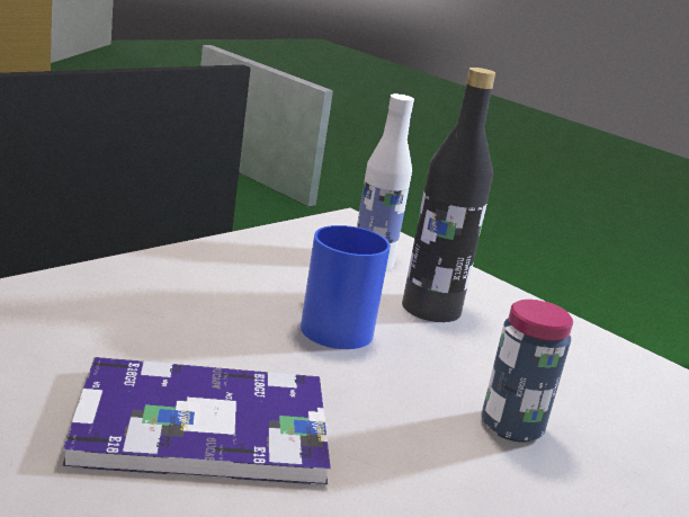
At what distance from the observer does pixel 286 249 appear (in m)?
1.22

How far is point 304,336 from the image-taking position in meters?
0.99

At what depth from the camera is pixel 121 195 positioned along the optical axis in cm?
144.2

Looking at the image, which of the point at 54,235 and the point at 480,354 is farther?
the point at 54,235

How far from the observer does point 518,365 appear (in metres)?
0.83

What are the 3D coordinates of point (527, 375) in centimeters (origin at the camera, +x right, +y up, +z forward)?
(17.1, -11.0, 82.8)

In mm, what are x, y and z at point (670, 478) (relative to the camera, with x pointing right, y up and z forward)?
(312, -210, 846)

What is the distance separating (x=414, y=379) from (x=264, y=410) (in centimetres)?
19.8

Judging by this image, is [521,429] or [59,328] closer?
[521,429]

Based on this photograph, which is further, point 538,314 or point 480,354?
point 480,354

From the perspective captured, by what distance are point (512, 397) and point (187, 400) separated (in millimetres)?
305

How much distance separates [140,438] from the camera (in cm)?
74.7

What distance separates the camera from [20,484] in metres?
0.70

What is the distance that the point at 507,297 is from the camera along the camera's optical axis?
1.18 metres

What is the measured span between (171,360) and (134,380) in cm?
7.8

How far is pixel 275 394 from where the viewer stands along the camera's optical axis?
84.2 centimetres

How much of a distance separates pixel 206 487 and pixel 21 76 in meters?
0.76
